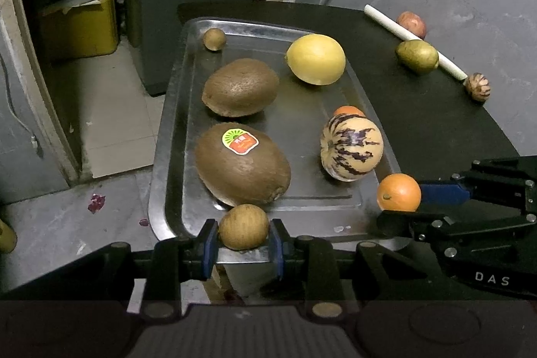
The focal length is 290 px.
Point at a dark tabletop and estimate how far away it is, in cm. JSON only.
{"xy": [433, 121], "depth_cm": 31.9}
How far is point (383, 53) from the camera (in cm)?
40.6
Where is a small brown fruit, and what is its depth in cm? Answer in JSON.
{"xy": [244, 225], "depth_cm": 15.5}
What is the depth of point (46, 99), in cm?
68.7
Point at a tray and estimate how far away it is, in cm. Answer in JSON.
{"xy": [179, 105], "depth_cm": 23.8}
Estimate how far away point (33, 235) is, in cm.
82.1
